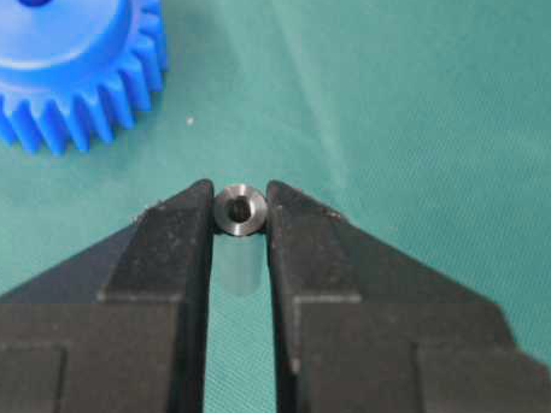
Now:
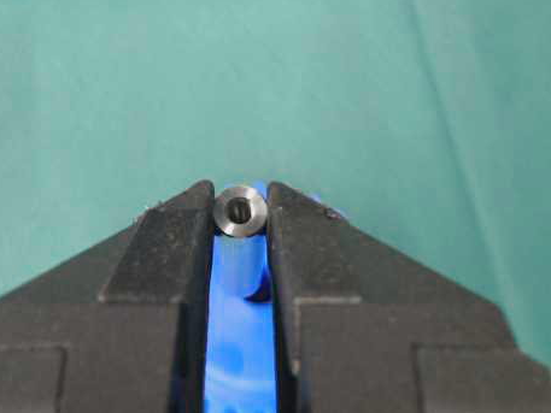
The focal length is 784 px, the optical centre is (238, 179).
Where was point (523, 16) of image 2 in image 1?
out of view
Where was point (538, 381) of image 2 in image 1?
on the gripper
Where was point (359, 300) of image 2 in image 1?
on the gripper
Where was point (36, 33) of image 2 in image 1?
out of view
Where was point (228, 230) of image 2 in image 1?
moved
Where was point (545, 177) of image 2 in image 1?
out of view
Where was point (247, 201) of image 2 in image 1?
moved
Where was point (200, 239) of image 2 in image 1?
on the gripper
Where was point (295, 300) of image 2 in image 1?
on the gripper
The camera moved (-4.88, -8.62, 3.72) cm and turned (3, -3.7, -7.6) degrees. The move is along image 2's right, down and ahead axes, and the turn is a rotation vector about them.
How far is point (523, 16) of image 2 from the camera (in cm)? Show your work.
Same point in image 1: out of view, so can't triangulate
Depth ≈ 32.9 cm
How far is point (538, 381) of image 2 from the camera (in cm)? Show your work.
Same point in image 1: it moves with the camera, so can't triangulate
Depth ≈ 8.0 cm
